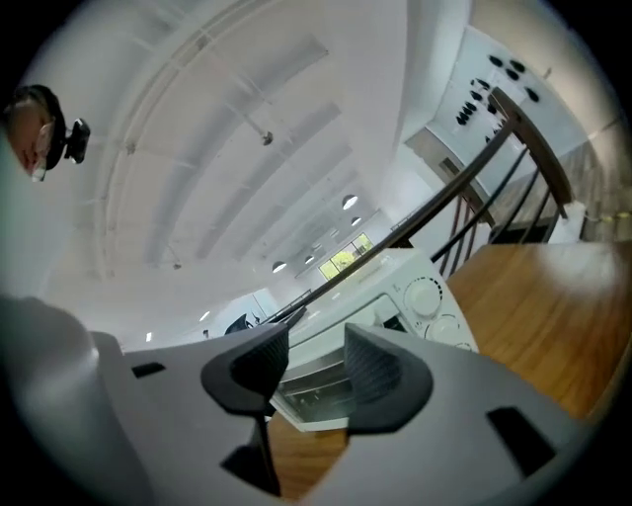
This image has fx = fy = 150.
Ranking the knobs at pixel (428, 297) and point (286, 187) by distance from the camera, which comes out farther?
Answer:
point (286, 187)
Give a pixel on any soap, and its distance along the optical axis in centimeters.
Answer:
I can't spot any soap.
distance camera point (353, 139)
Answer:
~327 cm
